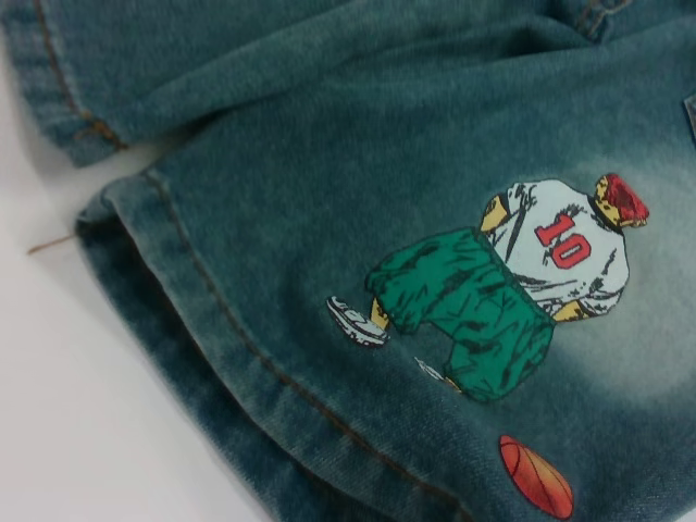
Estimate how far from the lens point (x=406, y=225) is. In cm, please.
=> About 24.0 centimetres.
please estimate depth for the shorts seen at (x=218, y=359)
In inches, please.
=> About 7.7 inches.
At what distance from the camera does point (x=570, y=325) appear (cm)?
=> About 24.8 centimetres.
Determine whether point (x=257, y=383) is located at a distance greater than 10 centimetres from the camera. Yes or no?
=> Yes.
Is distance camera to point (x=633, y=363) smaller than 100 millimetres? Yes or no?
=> No.
